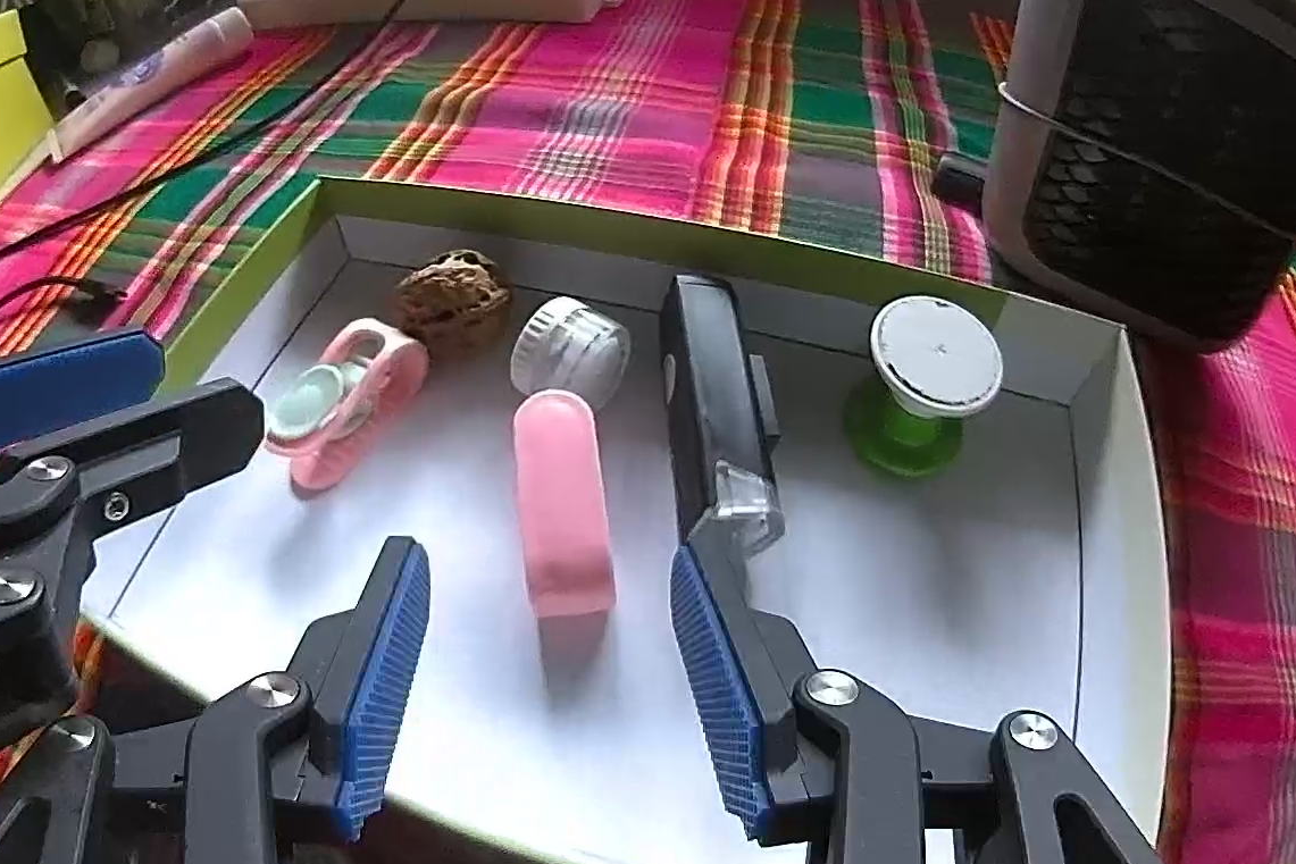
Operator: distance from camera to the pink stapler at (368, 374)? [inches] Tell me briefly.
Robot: Maybe 6.7 inches.
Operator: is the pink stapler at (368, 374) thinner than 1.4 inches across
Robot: Yes.
